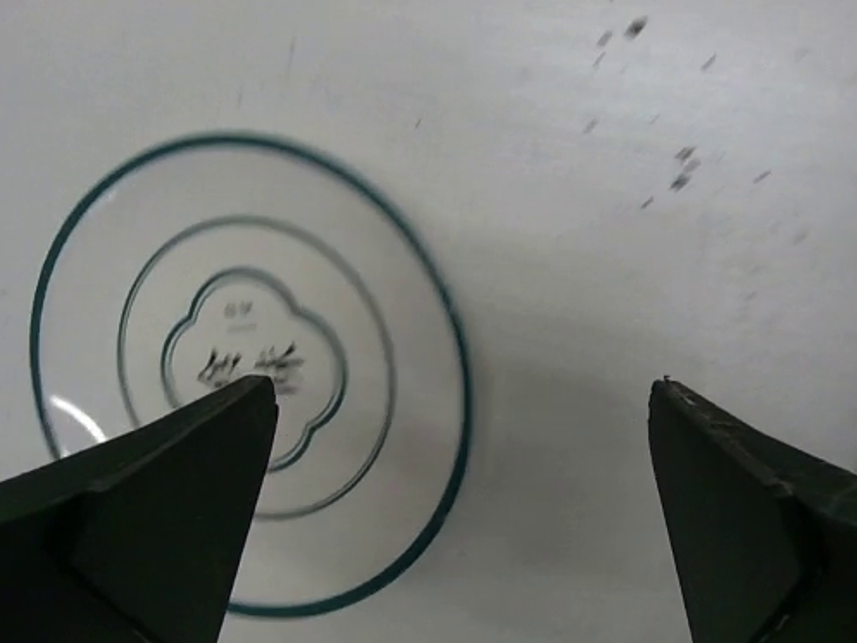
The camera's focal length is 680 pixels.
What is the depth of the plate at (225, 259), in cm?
26.7
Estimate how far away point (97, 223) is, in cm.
26.7
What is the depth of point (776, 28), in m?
0.221
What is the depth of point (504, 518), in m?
0.256
